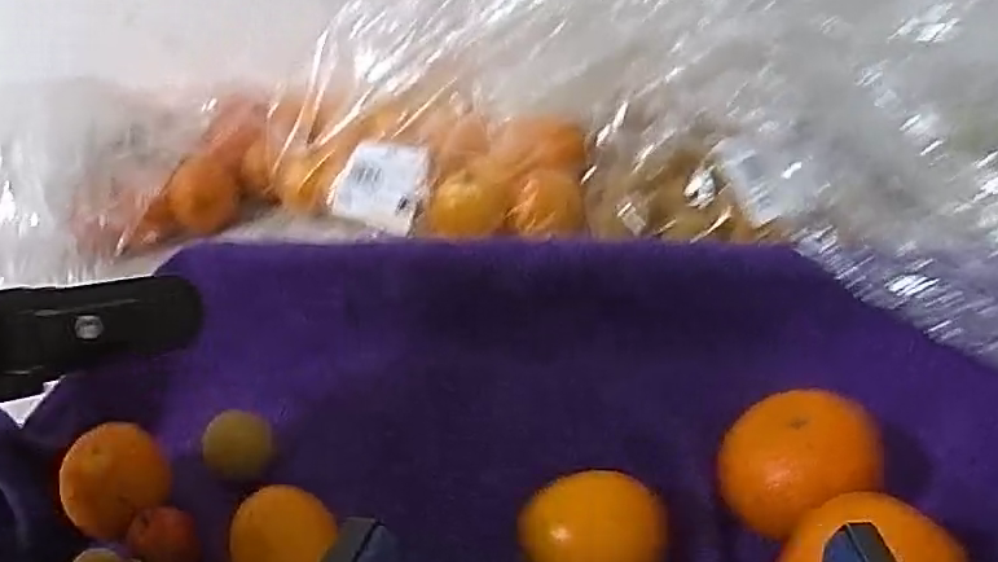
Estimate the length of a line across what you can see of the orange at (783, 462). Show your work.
Actual size ≈ 4.3 cm
Edges: (723, 495), (870, 417)
Size in pixels = √((870 − 723)² + (495 − 417)²) = 166 px
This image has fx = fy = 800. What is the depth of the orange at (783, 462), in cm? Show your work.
Depth = focal length × actual size / size in pixels = 800 × 4.3 / 166 = 20.7 cm
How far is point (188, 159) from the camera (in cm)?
37.9
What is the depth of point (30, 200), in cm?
30.6
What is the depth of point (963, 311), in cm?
21.5
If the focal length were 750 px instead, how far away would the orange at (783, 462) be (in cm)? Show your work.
Depth = focal length × actual size / size in pixels = 750 × 4.3 / 166 = 19.4 cm
